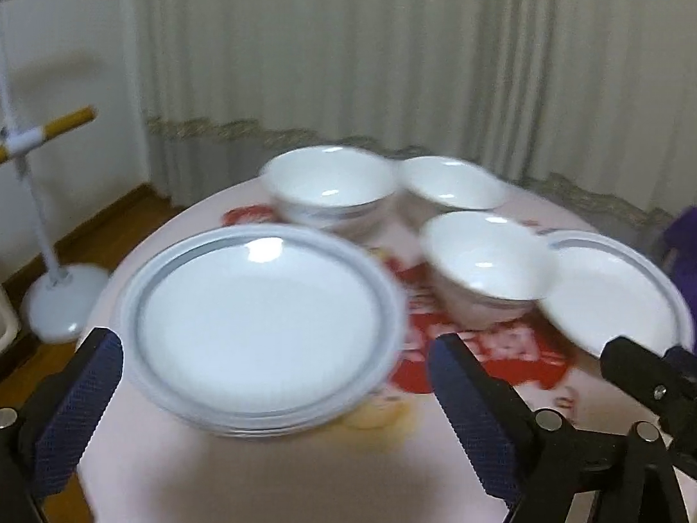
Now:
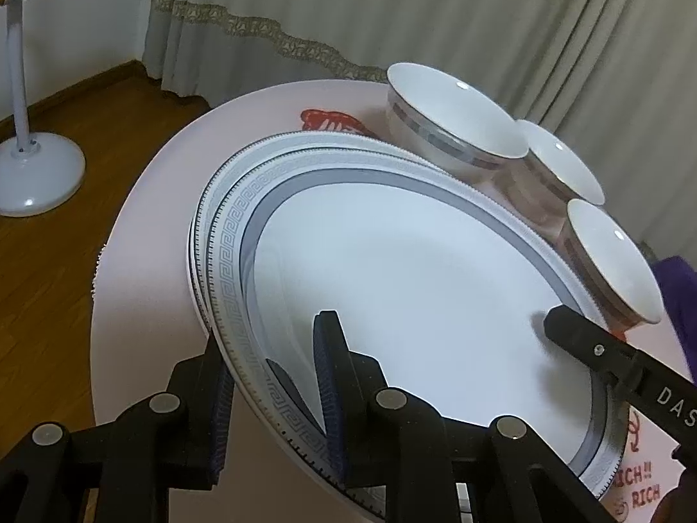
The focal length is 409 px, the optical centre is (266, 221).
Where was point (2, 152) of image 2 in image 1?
[39, 286]
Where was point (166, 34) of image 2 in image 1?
[169, 152]
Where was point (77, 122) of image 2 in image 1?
[104, 249]
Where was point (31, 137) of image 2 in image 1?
[63, 269]
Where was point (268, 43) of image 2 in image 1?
[261, 139]
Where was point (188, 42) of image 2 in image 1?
[190, 156]
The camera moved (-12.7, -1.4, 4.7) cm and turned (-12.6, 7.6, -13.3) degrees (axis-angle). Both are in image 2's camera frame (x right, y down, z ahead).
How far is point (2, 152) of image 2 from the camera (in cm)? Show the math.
Same point in image 1: (39, 286)
Lens distortion: too large to triangulate
Depth ~ 127.8 cm
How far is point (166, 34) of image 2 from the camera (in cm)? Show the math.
Same point in image 1: (169, 152)
Lens distortion: too large to triangulate
Depth ~ 181.3 cm
